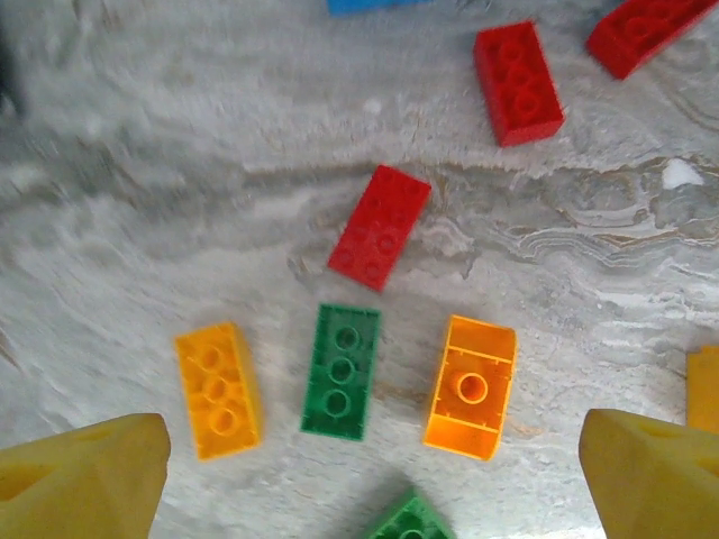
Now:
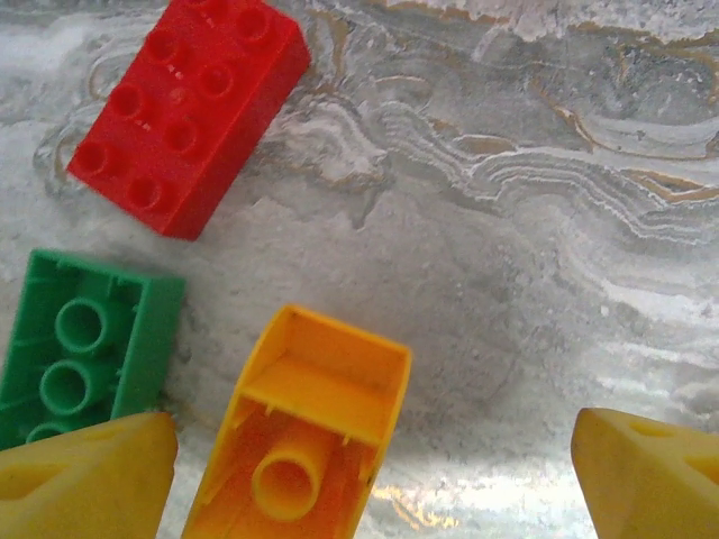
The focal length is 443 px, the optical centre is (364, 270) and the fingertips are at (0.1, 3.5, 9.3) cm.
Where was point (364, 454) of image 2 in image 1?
[506, 367]
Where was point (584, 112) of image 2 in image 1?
[569, 209]
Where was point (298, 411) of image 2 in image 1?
[475, 352]
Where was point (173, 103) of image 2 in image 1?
[380, 228]
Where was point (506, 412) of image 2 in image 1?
[558, 365]
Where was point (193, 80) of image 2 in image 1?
[389, 217]
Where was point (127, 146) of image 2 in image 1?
[358, 249]
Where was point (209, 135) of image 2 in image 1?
[397, 241]
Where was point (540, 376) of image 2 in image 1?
[573, 344]
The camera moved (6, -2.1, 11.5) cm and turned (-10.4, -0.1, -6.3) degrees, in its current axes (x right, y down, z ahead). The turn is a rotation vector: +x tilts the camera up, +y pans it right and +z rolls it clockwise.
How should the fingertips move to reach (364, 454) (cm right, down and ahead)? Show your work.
Match in image 1: (506, 367)
Lens distortion: small
Corrected for the turn = (506, 367) rotated by (10.4, 0.1, 6.3) degrees = (496, 300)
Parallax in y = 300 - 454 = -154 px
Pixels from centre = 300 - 270 = 30 px
Depth = (focal length * move down - pixels from centre * move ahead) / parallax = (443 * (-2.1) - 30 * 11.5) / (-154) = (-930.3 - 345) / (-154) = -1275.3 / (-154) = 8.3 cm
Right of the camera = (x - centre x) * depth / focal length = (364 - 364) * 8.3 / 443 = 0.0 cm
Down from the camera = (y - centre y) * depth / focal length = (454 - 270) * 8.3 / 443 = 3.4 cm
Offset = (right, down, depth) - fingertips = (0.0, 3.4, 8.3) - (0.1, 3.5, 9.3) = (-0.1, -0.1, -1.0) cm
Between the fingers? yes
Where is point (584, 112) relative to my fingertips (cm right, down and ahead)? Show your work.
Match in image 1: (569, 209)
Lens distortion: small
Corrected for the turn = (569, 209) rotated by (10.4, 0.1, 6.3) degrees = (588, 148)
Parallax in y = 148 - 112 = 36 px
Pixels from centre = 148 - 270 = -122 px
Depth = (focal length * move down - pixels from centre * move ahead) / parallax = (443 * (-2.1) - (-122) * 11.5) / 36 = (-930.3 - (-1403)) / 36 = 472.7 / 36 = 13.1 cm
Right of the camera = (x - centre x) * depth / focal length = (584 - 364) * 13.1 / 443 = 6.5 cm
Down from the camera = (y - centre y) * depth / focal length = (112 - 270) * 13.1 / 443 = -4.7 cm
Offset = (right, down, depth) - fingertips = (6.5, -4.7, 13.1) - (0.1, 3.5, 9.3) = (6.4, -8.2, 3.8) cm
Between the fingers? no
